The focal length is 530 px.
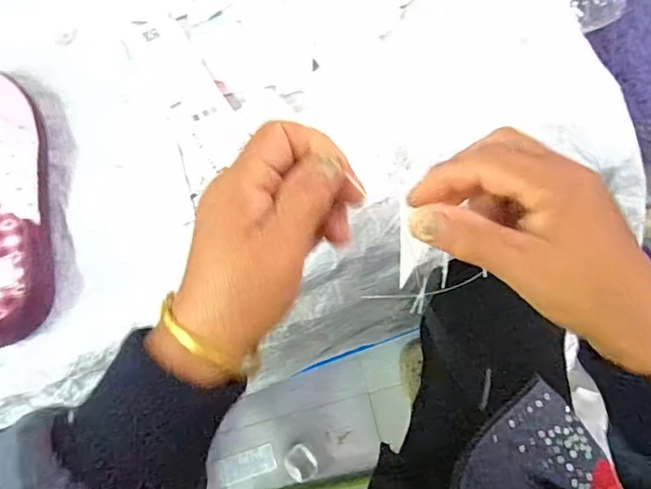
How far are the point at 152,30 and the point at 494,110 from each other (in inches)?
12.39

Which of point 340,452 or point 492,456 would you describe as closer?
point 492,456

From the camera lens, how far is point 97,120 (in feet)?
1.505

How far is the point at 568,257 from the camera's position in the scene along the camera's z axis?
0.240 m

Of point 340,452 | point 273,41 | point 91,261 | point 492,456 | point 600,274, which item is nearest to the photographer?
point 600,274

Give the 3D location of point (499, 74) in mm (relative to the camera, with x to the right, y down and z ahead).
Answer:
(142, -138, 420)

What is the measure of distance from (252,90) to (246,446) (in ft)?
1.999

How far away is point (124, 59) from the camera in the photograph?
0.475m

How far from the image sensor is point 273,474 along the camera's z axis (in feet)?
2.766

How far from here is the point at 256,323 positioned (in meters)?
0.257

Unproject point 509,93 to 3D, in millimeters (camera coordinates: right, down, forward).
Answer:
(149, -122, 418)

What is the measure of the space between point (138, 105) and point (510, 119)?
0.313 m

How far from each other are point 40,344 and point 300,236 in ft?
0.850

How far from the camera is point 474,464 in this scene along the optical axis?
357 millimetres

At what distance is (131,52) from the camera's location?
0.478 meters

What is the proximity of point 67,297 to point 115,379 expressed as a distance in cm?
16.4

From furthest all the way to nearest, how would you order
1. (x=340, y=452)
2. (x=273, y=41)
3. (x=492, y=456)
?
1. (x=340, y=452)
2. (x=273, y=41)
3. (x=492, y=456)

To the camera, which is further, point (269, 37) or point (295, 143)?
point (269, 37)

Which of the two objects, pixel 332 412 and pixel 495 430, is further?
pixel 332 412

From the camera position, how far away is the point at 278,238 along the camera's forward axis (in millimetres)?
249

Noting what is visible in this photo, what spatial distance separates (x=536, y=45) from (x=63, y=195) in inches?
16.01

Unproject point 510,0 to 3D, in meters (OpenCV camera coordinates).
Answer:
(0.160, -0.211, 0.443)

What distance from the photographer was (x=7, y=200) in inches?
15.74
